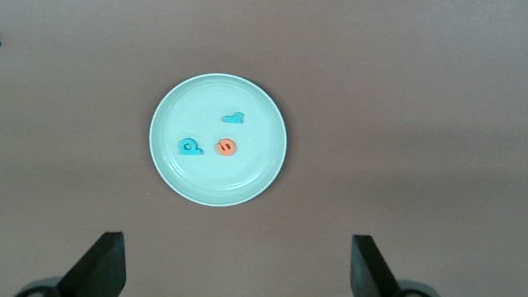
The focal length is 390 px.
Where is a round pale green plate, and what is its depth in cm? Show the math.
Pixel: (197, 111)
Endpoints: (149, 140), (285, 140)
Size in pixels = 285 - 149 = 136 px
True size ≈ 19.9 cm
Depth = focal length · true size / size in pixels = 390 · 19.9 / 136 = 57.1 cm
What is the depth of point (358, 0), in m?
0.545
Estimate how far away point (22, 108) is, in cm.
58.2
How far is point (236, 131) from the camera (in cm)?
57.4
